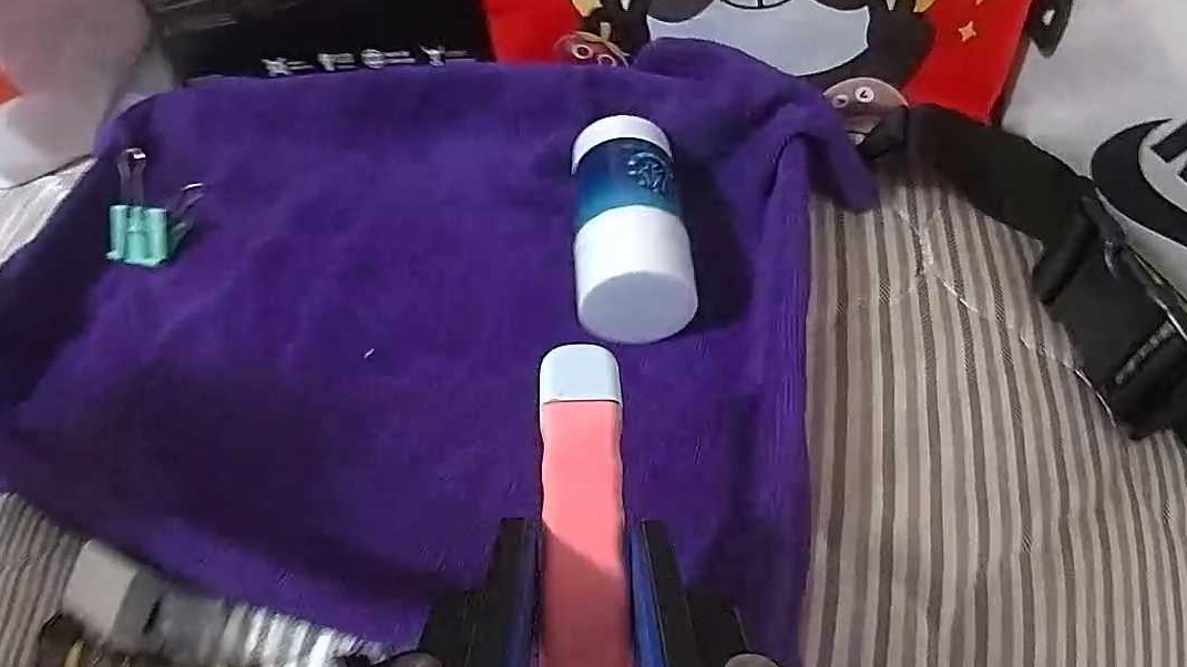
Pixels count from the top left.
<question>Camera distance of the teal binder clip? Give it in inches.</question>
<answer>around 10.3 inches</answer>
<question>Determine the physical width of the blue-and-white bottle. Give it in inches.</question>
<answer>around 1.3 inches</answer>
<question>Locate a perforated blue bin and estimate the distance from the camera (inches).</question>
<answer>no perforated blue bin in this image</answer>
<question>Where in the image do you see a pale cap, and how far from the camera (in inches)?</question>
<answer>581,375, 5.4 inches</answer>
